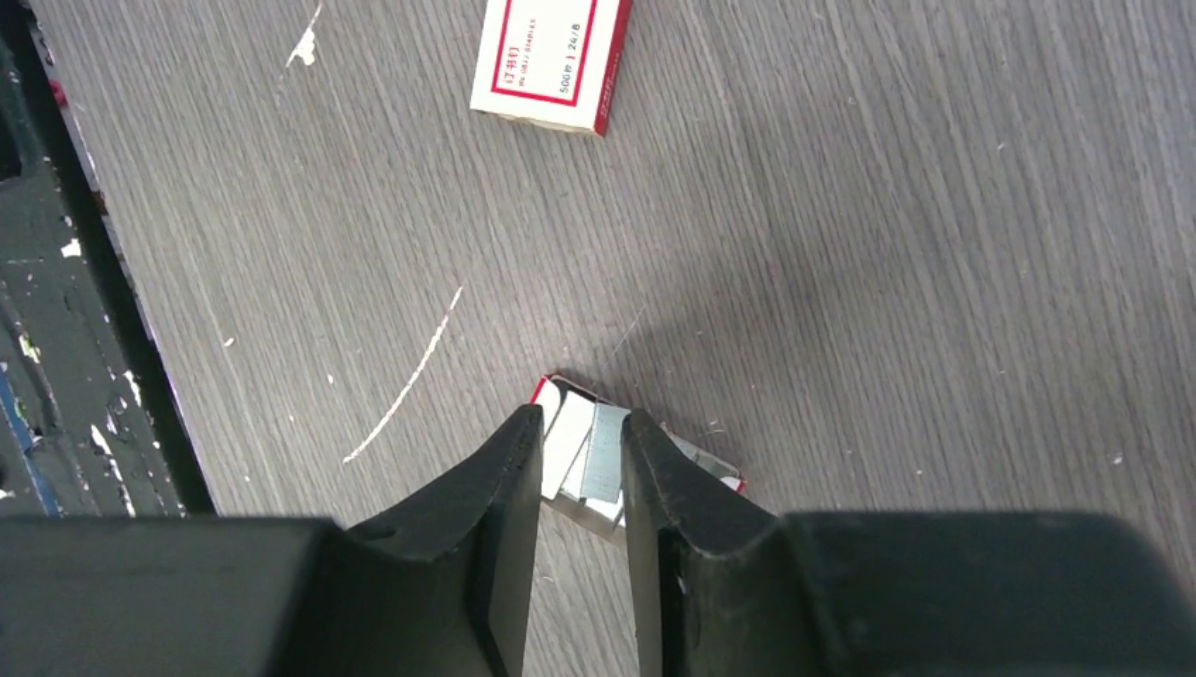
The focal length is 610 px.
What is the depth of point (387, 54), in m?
0.198
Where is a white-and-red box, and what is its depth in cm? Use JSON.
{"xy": [550, 50], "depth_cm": 17.6}
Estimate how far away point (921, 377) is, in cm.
18.1
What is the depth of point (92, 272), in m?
0.232
